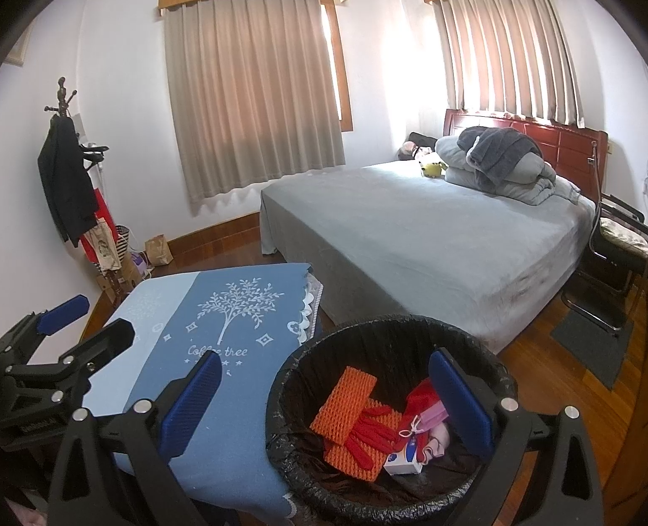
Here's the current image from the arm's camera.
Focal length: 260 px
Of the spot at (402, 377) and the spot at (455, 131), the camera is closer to the spot at (402, 377).
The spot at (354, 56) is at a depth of 213 cm.
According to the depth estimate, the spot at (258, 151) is 211 cm from the camera.
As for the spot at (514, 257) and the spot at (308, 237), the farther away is the spot at (308, 237).
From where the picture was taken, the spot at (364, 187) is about 148 cm away.
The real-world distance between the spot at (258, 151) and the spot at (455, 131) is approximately 207 cm.
